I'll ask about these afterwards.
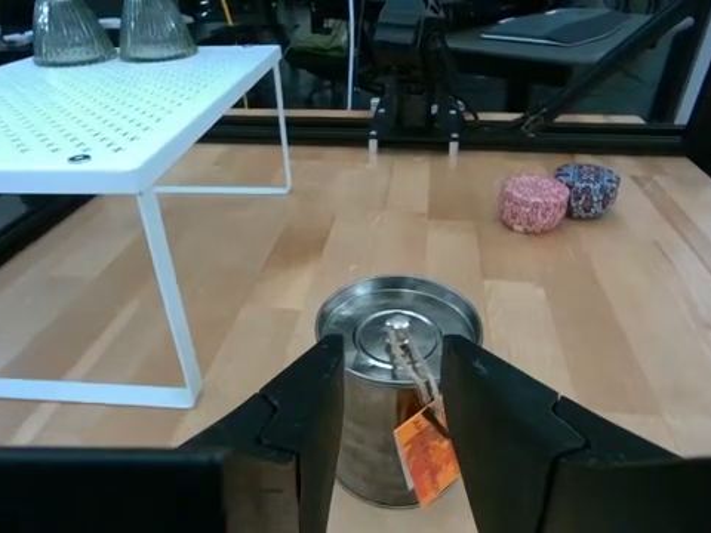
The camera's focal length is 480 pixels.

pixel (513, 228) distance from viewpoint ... 47.3 cm
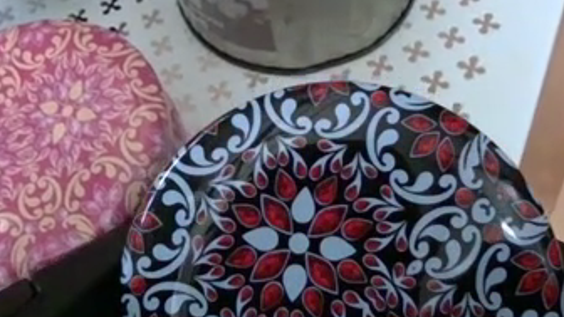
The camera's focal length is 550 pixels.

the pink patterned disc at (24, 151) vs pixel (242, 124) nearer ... pixel (242, 124)
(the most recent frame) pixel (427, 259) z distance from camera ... 7.1 cm
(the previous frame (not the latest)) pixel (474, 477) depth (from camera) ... 8.5 cm
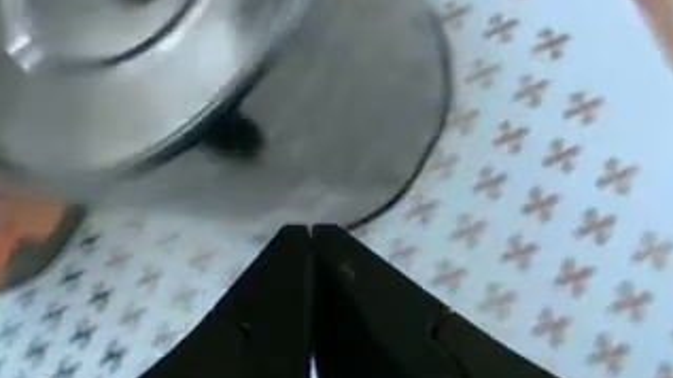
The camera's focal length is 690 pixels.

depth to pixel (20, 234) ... 16.7 cm
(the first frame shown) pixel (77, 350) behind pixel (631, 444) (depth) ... 27.7 cm
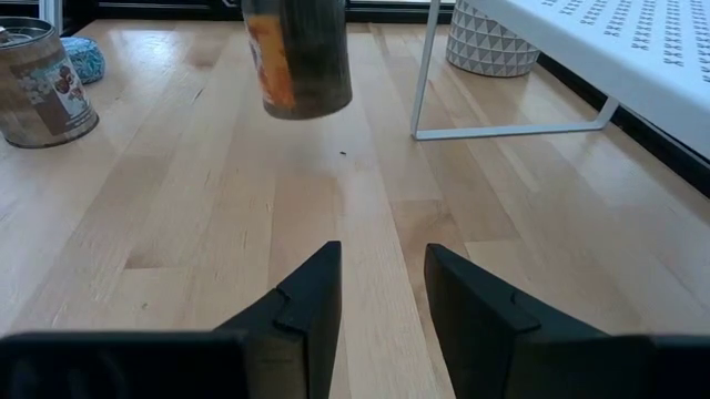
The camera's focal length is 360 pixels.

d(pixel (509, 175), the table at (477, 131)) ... 7.4 cm
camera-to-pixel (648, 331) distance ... 21.7 cm
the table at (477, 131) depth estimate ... 38.1 cm
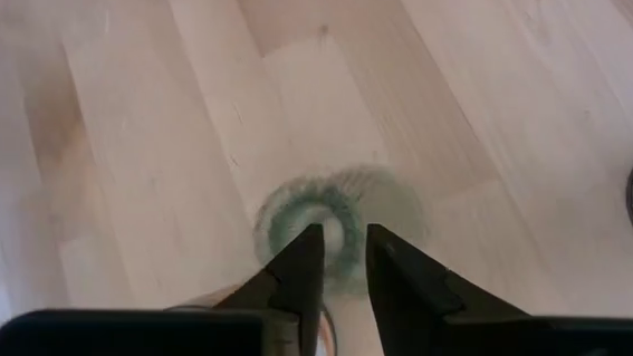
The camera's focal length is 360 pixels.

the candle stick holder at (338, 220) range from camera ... 21.3 cm
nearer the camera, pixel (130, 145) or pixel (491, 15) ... pixel (491, 15)
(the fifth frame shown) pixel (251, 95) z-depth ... 23.8 cm
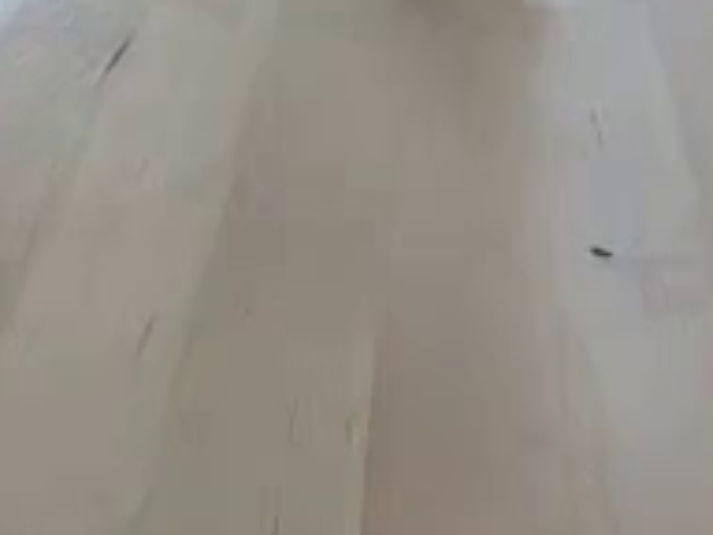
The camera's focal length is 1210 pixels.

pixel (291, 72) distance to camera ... 44.1 cm
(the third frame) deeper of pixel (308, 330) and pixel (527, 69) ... pixel (527, 69)
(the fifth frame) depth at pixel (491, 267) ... 19.3 cm
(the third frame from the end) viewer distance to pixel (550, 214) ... 29.1 cm
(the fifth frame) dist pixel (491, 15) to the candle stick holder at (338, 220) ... 15.0 cm
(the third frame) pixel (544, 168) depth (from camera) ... 15.7 cm
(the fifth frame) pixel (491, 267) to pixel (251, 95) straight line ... 17.6 cm
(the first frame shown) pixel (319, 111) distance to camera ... 80.9 cm
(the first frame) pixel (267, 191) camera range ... 55.7 cm
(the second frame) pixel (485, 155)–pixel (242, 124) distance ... 3.3 cm
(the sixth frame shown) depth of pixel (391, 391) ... 29.9 cm
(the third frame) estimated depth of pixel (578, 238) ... 15.3 cm
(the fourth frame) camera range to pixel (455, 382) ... 8.4 cm
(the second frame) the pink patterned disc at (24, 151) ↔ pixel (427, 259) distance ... 8.3 cm
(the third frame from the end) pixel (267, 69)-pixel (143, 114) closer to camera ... pixel (267, 69)
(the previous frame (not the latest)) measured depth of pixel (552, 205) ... 19.1 cm
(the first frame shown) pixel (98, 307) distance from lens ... 37.9 cm
